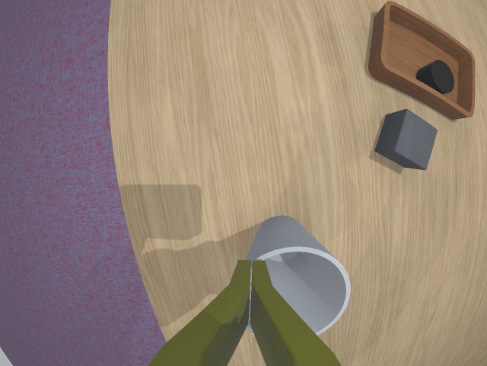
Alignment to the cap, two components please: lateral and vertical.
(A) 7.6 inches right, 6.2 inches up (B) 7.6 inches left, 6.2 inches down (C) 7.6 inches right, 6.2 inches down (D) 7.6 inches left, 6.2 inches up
(A)
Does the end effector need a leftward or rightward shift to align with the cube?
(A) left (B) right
(B)
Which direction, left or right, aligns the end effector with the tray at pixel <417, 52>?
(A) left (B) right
(B)
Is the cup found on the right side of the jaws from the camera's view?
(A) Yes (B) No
(A)
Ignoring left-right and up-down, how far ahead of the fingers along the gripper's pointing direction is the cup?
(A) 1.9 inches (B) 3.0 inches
(B)
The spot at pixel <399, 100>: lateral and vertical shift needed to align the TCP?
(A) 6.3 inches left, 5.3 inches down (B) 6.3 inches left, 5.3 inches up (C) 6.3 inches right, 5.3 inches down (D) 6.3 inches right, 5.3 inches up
(D)
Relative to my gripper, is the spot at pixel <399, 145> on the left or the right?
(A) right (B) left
(A)
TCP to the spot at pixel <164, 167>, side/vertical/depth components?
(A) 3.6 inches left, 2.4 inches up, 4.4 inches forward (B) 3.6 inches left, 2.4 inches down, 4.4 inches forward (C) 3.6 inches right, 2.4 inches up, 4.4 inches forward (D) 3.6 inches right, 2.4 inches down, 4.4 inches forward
(A)
